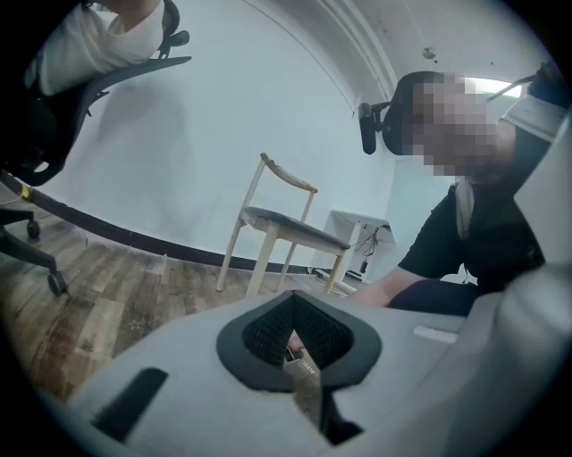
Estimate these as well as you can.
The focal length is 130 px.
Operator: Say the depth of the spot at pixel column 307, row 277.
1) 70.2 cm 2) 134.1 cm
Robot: 2) 134.1 cm
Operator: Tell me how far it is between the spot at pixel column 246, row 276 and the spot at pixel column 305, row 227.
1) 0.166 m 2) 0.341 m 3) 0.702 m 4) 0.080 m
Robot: 3) 0.702 m
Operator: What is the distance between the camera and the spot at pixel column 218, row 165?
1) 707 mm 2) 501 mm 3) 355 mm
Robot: 1) 707 mm
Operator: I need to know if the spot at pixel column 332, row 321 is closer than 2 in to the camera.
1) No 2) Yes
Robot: 1) No
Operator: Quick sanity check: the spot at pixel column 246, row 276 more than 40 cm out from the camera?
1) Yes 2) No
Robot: 1) Yes
